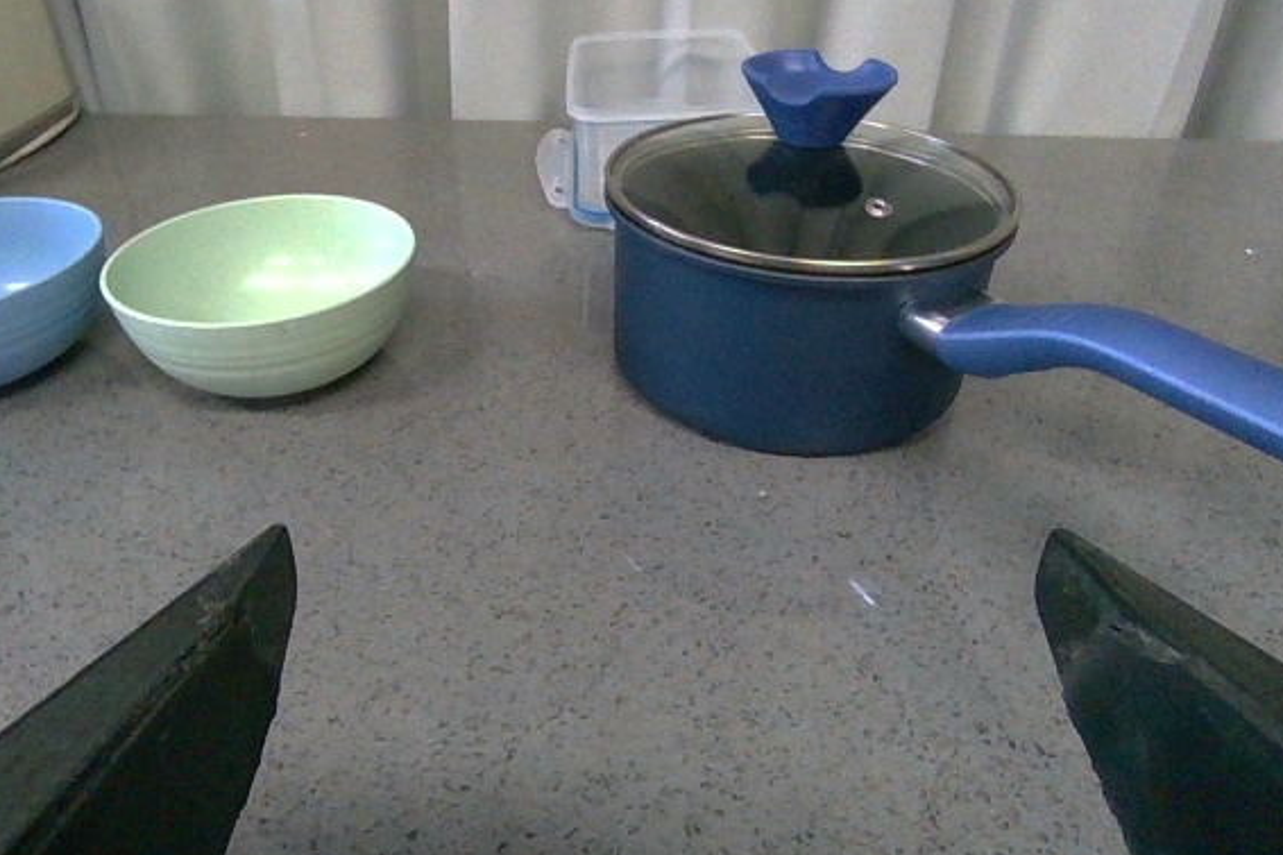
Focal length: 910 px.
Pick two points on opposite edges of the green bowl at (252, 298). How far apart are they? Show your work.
True size ≈ 12.4 cm
Edges: (105, 295), (404, 295)
Size in pixels = 404 - 105 = 299 px
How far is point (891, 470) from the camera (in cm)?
35.6
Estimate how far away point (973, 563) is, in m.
0.313
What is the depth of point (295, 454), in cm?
36.6
